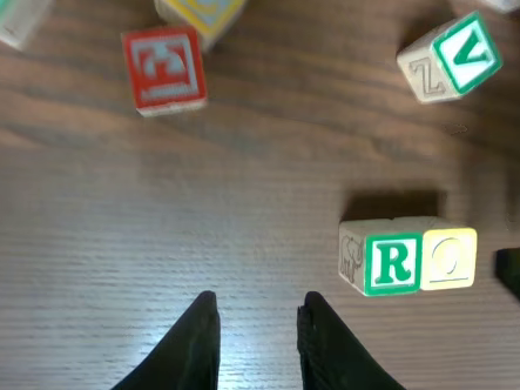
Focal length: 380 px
(1) Trimming the picture from its left side, which would disappear sooner: the red-framed cube at (x=163, y=49) or the pale yellow-faced cube at (x=450, y=243)?
Solution: The red-framed cube.
(2) In a y-up frame laid over the photo, is the y component of the offset vector from the pale yellow-faced cube at (x=450, y=243) toward the red-framed cube at (x=163, y=49) positive or negative?
Solution: Positive.
(3) The red-framed cube at (x=163, y=49) is not as close as the pale yellow-faced cube at (x=450, y=243) to which side edge of the photo, right or left?
Solution: Right.
